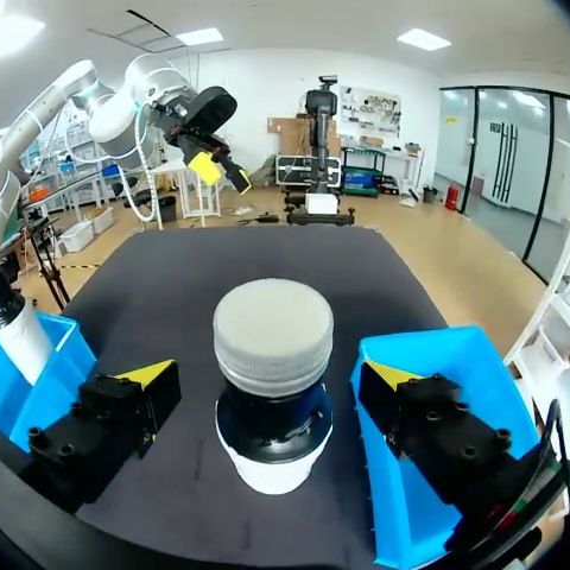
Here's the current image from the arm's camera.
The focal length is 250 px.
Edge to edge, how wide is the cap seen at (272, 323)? approximately 3.7 cm
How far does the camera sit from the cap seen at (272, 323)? approximately 7.9 cm
